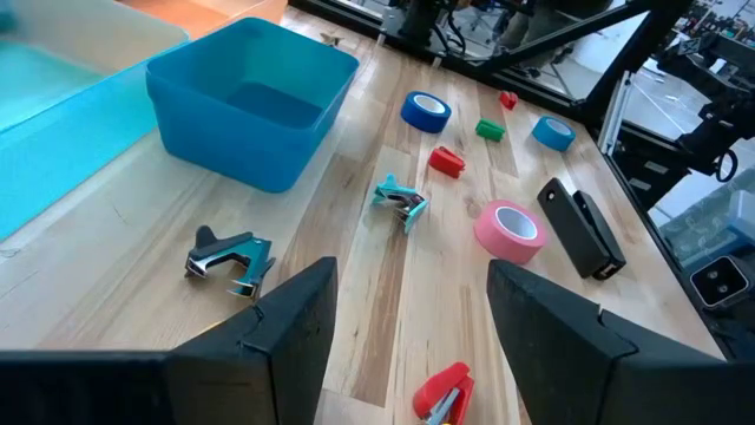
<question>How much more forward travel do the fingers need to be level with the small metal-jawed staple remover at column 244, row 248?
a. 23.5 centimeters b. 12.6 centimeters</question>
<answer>b. 12.6 centimeters</answer>
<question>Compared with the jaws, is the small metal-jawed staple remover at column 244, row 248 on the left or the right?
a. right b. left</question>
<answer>b. left</answer>
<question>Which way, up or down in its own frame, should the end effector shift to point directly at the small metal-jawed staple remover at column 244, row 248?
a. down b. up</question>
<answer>a. down</answer>
